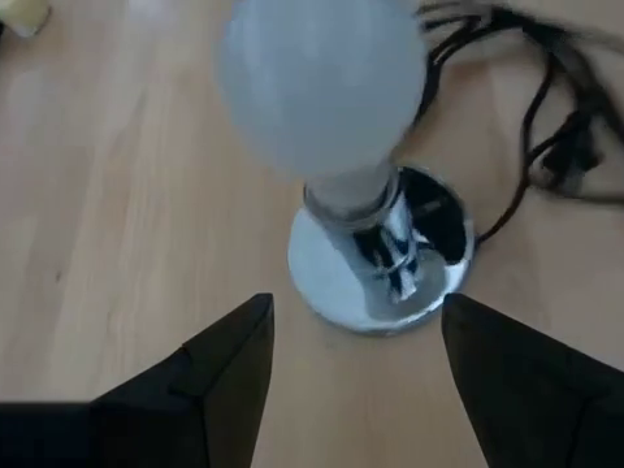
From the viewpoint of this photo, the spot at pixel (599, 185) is 21.1 centimetres away.
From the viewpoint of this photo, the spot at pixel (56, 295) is 29.2 centimetres away.
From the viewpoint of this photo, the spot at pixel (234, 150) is 29.4 centimetres away.
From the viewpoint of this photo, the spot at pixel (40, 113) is 38.3 centimetres away.
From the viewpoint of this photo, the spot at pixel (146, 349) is 25.3 centimetres away.
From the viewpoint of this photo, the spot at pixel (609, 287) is 19.1 centimetres away.
